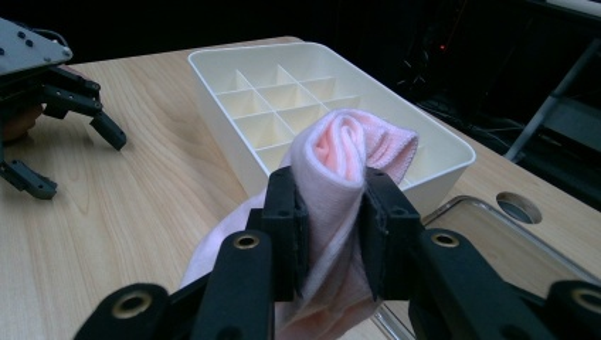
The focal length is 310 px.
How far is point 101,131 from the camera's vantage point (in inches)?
12.83

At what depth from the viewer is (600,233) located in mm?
342

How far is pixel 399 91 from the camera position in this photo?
1.885 m

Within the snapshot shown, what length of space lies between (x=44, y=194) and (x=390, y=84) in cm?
172.9

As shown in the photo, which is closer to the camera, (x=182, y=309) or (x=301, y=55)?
(x=182, y=309)

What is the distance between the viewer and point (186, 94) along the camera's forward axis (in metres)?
0.450

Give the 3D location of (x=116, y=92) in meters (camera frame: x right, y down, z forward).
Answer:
(-0.256, -0.110, 0.429)

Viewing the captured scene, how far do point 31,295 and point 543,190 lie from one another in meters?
0.531

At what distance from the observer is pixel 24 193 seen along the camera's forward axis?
0.283 m

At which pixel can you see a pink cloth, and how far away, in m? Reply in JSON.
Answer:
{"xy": [347, 152], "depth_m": 0.092}

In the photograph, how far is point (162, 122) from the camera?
0.391 m

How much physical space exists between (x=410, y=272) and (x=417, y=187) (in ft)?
0.611

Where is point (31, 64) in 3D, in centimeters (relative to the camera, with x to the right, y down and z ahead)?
(-21.6, -8.6, 24.7)

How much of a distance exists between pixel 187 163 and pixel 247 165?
10.4 centimetres

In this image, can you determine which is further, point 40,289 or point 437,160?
point 437,160

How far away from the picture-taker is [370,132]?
10.8 centimetres

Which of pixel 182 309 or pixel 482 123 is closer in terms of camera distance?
pixel 182 309

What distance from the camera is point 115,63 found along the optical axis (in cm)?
49.4

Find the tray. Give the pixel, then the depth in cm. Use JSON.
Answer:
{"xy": [425, 152], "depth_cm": 33.4}
